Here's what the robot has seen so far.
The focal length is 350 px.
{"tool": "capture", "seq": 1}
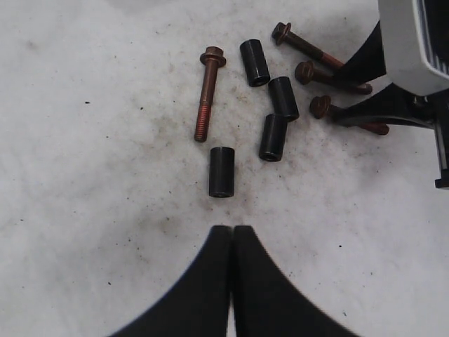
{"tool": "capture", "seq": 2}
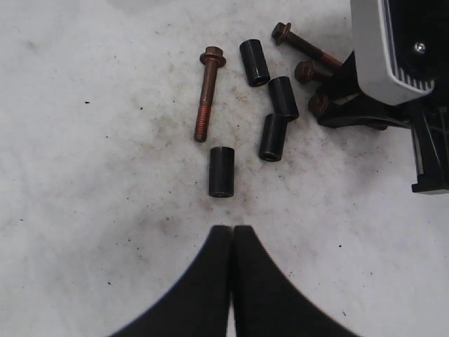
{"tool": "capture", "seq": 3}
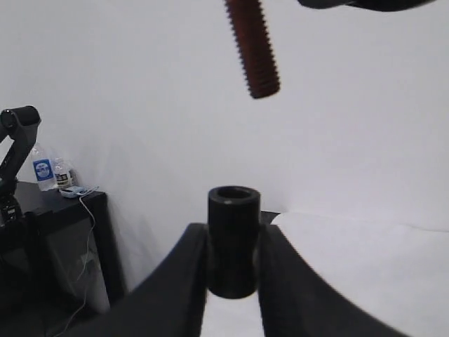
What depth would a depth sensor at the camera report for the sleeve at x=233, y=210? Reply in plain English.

Estimated at 0.105 metres.

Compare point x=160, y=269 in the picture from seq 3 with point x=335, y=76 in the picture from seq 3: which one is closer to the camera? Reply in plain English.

It looks like point x=160, y=269 in the picture from seq 3 is nearer.

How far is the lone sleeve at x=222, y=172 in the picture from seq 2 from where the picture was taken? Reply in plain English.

It's 0.237 metres away.

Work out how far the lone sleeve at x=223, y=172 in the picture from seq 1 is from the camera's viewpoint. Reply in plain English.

It's 0.237 metres away.

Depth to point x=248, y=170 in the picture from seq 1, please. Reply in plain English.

Depth: 0.260 metres.

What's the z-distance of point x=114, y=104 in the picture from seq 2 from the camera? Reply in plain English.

Around 0.245 metres.

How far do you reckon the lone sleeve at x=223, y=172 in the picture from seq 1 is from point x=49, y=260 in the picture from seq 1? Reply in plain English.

About 0.118 metres, straight-line.

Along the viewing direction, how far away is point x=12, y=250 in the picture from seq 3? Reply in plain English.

Roughly 1.156 metres.

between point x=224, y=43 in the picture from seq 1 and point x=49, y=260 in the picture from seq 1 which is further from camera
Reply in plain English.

Point x=224, y=43 in the picture from seq 1 is deeper.

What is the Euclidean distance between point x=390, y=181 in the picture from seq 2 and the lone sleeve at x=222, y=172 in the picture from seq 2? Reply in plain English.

That's roughly 0.153 metres.

